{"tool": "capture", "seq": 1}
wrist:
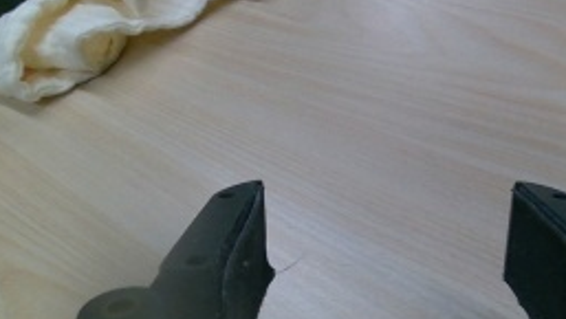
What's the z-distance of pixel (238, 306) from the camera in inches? 3.0
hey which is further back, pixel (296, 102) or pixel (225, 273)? pixel (296, 102)
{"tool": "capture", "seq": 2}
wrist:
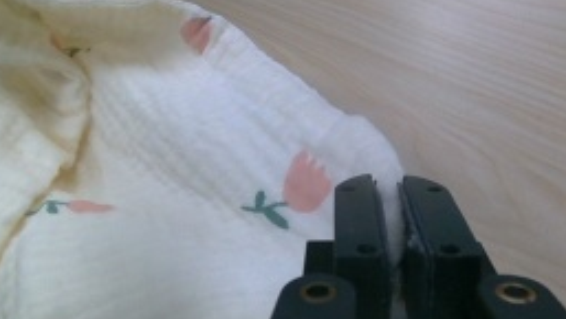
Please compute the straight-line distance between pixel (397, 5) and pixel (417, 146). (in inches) 4.6
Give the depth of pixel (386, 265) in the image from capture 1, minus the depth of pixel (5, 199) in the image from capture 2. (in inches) -1.8
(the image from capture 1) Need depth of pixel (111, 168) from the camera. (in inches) 7.9
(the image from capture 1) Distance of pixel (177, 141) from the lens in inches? 7.9
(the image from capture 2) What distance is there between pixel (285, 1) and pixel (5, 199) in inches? 8.1
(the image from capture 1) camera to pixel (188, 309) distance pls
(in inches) 2.7
